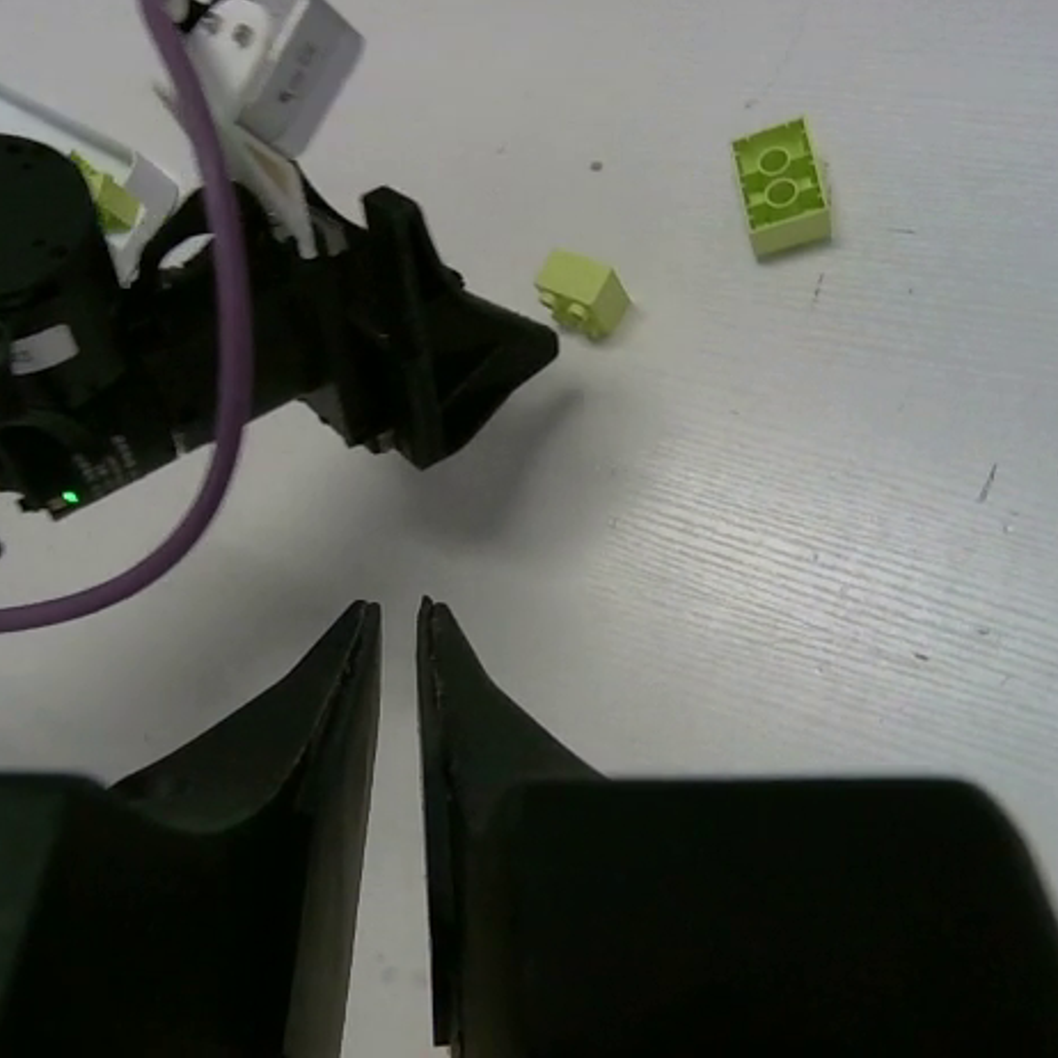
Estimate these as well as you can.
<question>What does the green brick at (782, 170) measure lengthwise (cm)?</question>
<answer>about 5.3 centimetres</answer>
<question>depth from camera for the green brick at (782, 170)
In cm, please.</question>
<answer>about 36.9 centimetres</answer>
